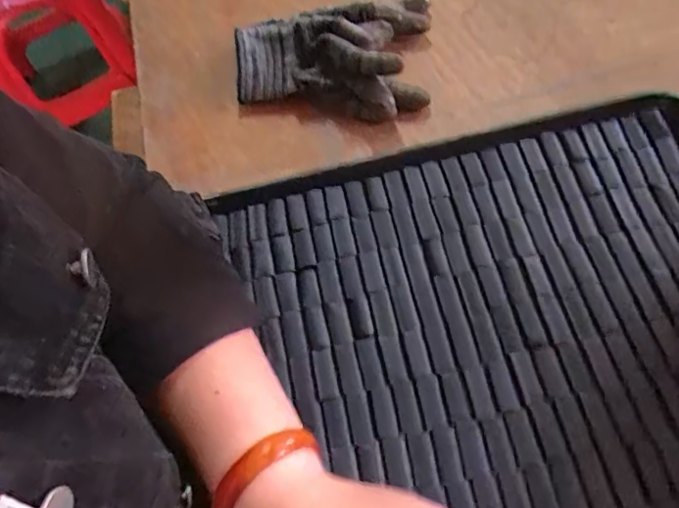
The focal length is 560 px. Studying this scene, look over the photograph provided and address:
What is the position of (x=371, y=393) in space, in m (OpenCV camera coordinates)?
(0.020, 0.087, 0.350)

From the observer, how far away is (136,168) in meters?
0.350

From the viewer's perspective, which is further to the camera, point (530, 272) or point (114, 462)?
point (530, 272)

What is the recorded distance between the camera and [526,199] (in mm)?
393

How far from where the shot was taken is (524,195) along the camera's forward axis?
0.396 m

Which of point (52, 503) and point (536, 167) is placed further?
point (536, 167)

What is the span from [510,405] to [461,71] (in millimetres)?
285

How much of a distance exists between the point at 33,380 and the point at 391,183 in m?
0.284

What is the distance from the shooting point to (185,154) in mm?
477

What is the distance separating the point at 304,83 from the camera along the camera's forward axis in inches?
18.58

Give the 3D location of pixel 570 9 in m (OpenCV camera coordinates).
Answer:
(0.212, -0.225, 0.513)

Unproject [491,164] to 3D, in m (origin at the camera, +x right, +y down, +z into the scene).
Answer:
(0.114, -0.067, 0.422)

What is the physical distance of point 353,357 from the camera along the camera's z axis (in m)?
0.366

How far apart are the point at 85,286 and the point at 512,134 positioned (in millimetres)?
326

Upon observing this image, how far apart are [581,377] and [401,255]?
138 millimetres

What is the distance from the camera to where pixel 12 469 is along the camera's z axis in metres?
0.200

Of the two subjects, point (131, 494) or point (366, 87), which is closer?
point (131, 494)

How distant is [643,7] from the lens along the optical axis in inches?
19.92

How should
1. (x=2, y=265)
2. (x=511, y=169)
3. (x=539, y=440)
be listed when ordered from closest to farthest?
1. (x=2, y=265)
2. (x=539, y=440)
3. (x=511, y=169)

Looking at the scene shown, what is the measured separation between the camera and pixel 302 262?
40.2cm

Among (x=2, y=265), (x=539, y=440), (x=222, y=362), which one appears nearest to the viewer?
(x=2, y=265)

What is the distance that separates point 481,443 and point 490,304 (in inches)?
3.49

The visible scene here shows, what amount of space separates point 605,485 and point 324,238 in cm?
23.3
